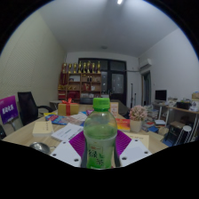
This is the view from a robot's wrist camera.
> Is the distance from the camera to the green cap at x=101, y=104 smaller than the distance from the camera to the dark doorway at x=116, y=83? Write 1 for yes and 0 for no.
1
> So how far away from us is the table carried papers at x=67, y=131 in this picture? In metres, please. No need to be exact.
0.36 metres
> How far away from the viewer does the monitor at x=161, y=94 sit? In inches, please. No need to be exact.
73 inches
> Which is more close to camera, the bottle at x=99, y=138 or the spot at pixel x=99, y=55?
the bottle at x=99, y=138
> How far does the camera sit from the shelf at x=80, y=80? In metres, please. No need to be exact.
2.96 metres
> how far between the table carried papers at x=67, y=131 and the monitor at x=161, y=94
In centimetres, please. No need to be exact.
258 centimetres
